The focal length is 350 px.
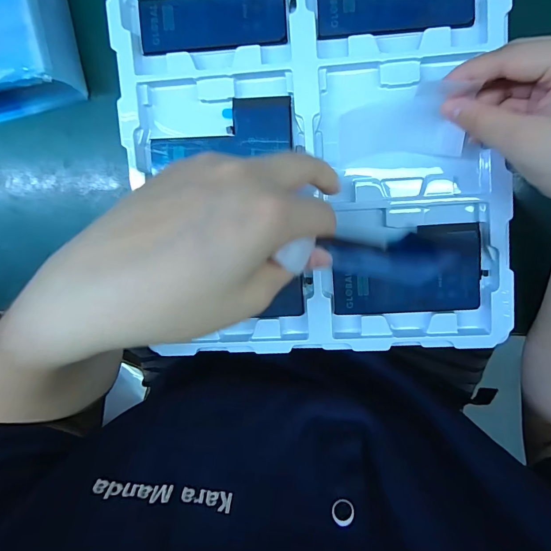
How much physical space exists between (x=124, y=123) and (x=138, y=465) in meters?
0.226

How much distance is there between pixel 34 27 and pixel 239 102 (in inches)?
6.52

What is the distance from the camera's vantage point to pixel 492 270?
245 mm

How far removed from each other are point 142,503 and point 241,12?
1.019 ft

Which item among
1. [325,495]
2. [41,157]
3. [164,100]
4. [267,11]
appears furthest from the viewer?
[41,157]

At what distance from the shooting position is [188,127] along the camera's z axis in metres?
0.259

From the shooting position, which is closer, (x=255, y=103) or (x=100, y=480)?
(x=100, y=480)

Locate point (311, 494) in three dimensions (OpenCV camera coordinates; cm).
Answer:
(2.2, 11.8, 20.7)

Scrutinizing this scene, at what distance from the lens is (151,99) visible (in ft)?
0.850

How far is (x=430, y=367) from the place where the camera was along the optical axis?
16.51 inches

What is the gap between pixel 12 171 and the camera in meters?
0.329

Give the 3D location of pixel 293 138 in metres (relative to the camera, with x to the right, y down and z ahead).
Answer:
(0.015, -0.104, 0.248)

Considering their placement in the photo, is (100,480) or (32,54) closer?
(100,480)

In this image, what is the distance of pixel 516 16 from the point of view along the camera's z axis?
9.33 inches

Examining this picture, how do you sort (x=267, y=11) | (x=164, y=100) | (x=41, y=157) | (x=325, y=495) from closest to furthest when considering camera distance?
(x=325, y=495) → (x=267, y=11) → (x=164, y=100) → (x=41, y=157)

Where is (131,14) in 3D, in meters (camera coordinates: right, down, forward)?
(-0.106, -0.195, 0.245)

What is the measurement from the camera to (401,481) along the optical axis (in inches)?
8.13

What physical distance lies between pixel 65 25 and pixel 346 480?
1.289 feet

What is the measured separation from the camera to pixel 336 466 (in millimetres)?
218

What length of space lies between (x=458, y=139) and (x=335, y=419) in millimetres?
207

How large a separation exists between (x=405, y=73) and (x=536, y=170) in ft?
0.361

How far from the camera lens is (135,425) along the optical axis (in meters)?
0.256

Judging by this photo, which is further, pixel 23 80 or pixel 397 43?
pixel 23 80
